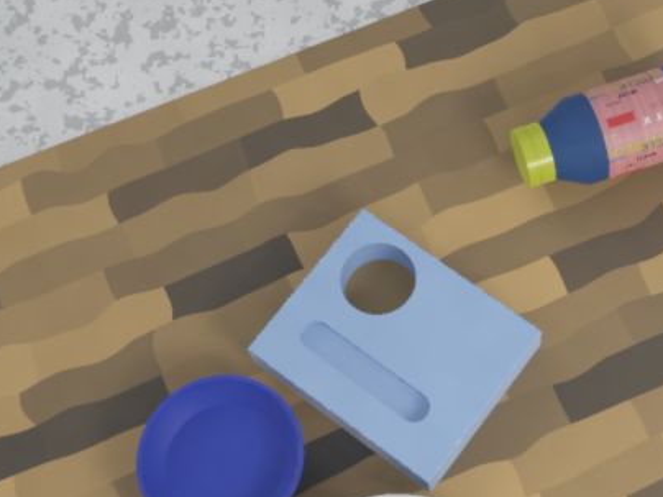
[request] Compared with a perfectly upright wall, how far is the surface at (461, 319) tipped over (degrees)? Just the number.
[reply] 90
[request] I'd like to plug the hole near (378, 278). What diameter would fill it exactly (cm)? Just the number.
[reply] 3.7
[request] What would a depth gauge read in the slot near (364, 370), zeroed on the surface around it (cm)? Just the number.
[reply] 0.5
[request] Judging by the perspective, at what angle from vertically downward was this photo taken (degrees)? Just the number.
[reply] 22
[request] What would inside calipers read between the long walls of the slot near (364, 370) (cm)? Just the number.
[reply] 1.4
